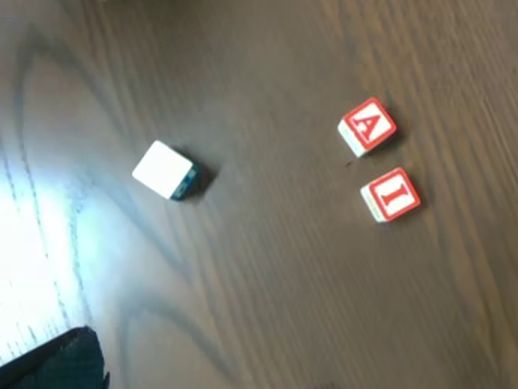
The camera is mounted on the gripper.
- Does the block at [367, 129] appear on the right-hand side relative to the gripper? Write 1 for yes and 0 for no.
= 1
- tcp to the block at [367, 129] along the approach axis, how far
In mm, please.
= 267
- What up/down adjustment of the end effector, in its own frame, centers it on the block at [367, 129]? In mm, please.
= down: 38
